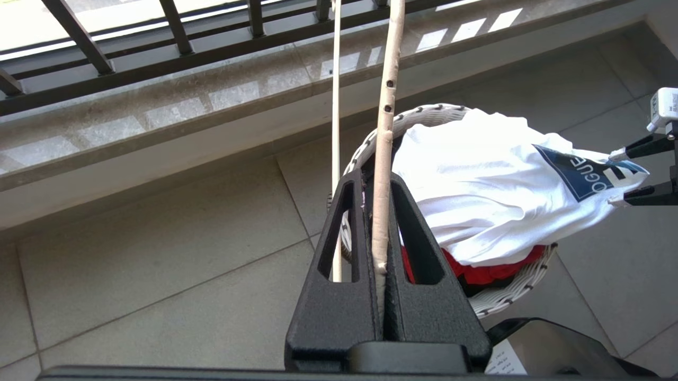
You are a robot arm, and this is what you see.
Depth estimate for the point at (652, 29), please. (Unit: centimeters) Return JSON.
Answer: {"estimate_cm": 118.6}
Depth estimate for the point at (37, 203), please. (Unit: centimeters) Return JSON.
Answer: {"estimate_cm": 66.2}
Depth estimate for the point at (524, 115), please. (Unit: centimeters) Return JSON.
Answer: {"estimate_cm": 107.5}
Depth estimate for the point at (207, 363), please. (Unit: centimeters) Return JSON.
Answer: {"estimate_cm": 74.5}
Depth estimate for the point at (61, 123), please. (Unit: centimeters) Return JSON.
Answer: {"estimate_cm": 57.1}
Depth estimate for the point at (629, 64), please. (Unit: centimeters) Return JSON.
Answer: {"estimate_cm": 121.5}
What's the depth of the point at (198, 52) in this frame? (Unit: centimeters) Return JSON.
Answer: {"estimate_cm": 58.6}
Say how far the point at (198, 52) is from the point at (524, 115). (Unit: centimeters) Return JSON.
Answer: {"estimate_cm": 95.1}
